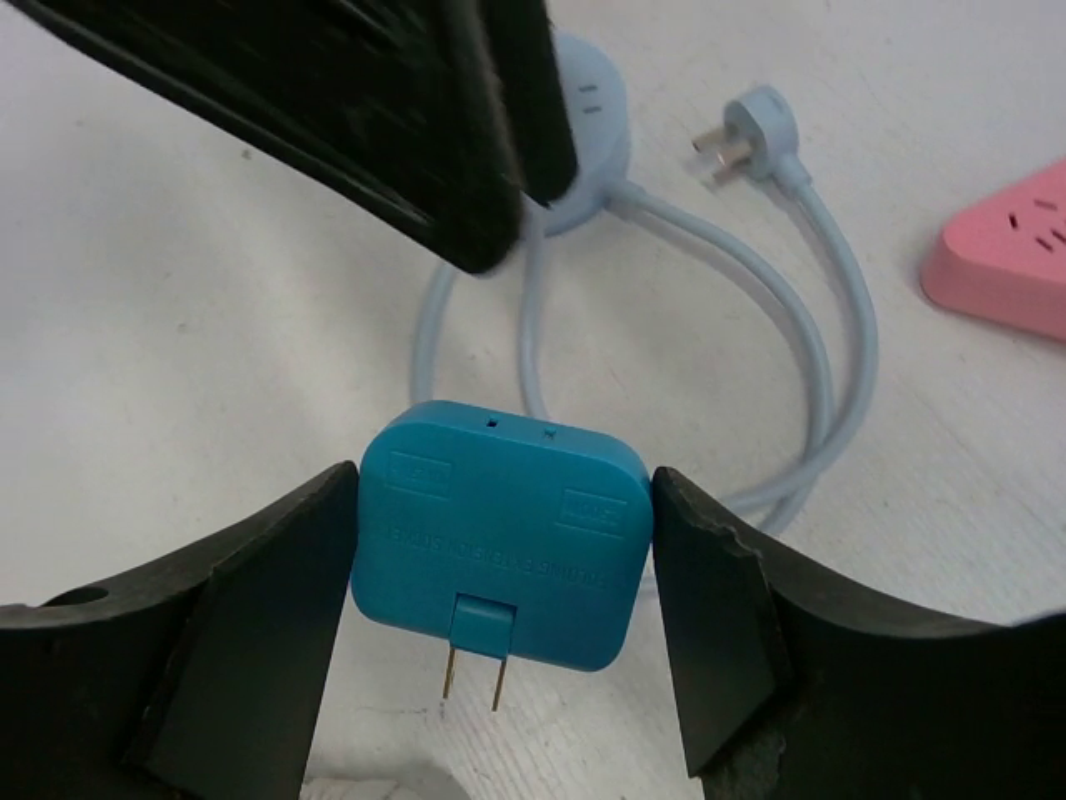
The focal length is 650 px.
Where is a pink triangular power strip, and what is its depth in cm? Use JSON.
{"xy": [993, 267], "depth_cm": 24.1}
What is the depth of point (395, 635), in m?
0.27
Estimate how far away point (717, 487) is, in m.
0.26
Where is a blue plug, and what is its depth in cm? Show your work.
Location: (505, 524)
Edge pixels: (361, 531), (637, 591)
Span in the image = √((637 − 361)² + (591 − 531)²) = 282 px
Actual span ≈ 6.1 cm
Depth = focal length × actual span / span in the image = 650 × 6.1 / 282 = 14.1 cm
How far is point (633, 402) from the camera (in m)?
0.28
